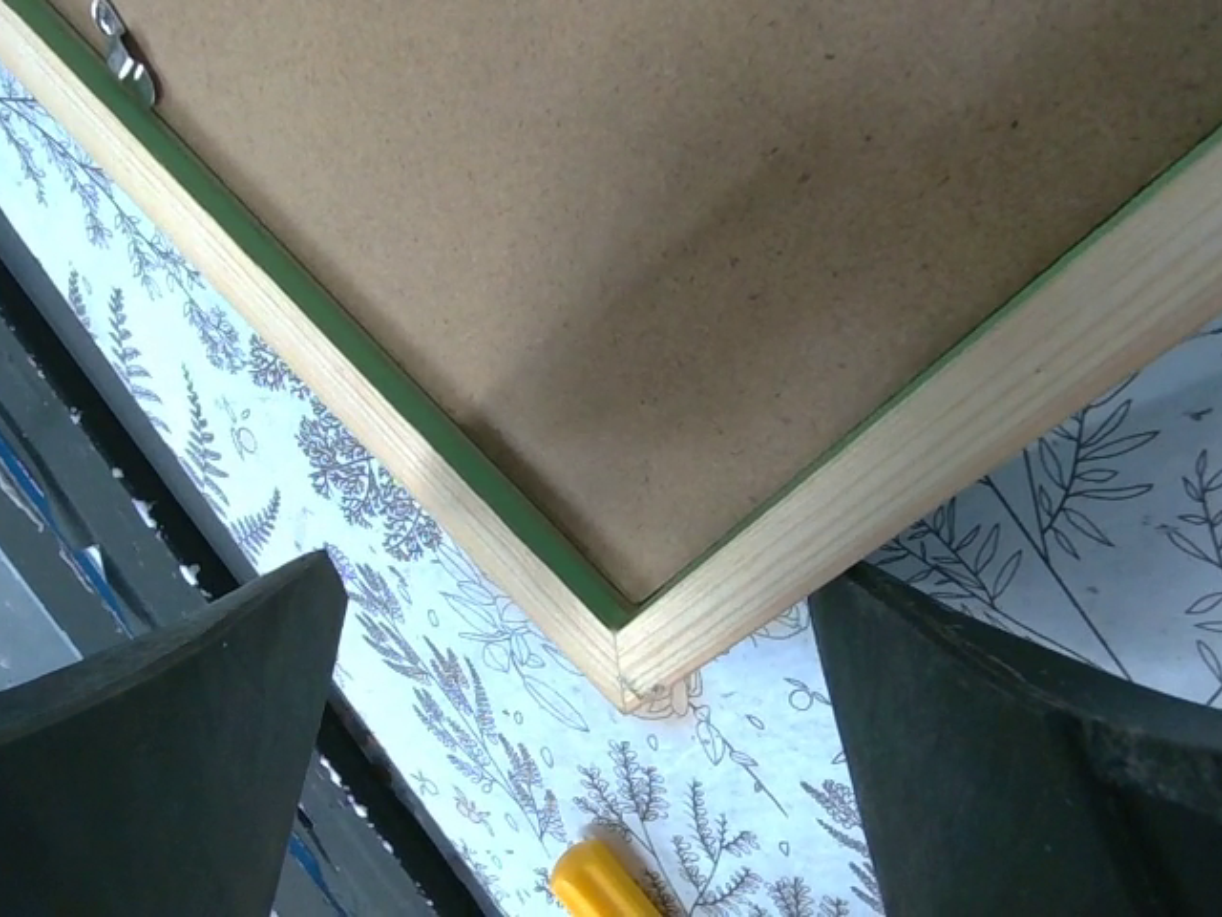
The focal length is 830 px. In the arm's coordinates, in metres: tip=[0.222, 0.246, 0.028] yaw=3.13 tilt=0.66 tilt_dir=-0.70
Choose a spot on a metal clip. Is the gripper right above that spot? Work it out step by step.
Metal clip: at (128, 67)
Spot straight below the gripper: (620, 525)
Offset right in the picture: about -0.113 m
Offset up in the picture: about 0.082 m
Picture right, in the arm's axes = (cos(yaw), sin(yaw)) = (cos(3.13), sin(3.13)) = (-1.000, 0.012)
Picture up, in the arm's axes = (-sin(yaw), cos(yaw)) = (-0.012, -1.000)
Move = offset right * picture right + offset up * picture up = -0.113 * (-1.000, 0.012) + 0.082 * (-0.012, -1.000) = (0.112, -0.083) m
Target = tip + move = (0.222, 0.246) + (0.112, -0.083) = (0.334, 0.163) m
Distance to move = sqrt(0.112^2 + (-0.083)^2) = 0.139 m
Lined up (within 0.02 m)? 0.139 >= 0.02, so no
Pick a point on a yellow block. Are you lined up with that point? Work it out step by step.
Yellow block: at (585, 879)
Spot straight below the gripper: (620, 525)
Offset right in the picture: about -0.007 m
Offset up in the picture: about -0.108 m
Picture right, in the arm's axes = (cos(yaw), sin(yaw)) = (cos(3.13), sin(3.13)) = (-1.000, 0.012)
Picture up, in the arm's axes = (-sin(yaw), cos(yaw)) = (-0.012, -1.000)
Move = offset right * picture right + offset up * picture up = -0.007 * (-1.000, 0.012) + (-0.108) * (-0.012, -1.000) = (0.008, 0.108) m
Target = tip + move = (0.222, 0.246) + (0.008, 0.108) = (0.230, 0.354) m
Distance to move = sqrt(0.008^2 + 0.108^2) = 0.108 m
Lined up (within 0.02 m)? 0.108 >= 0.02, so no
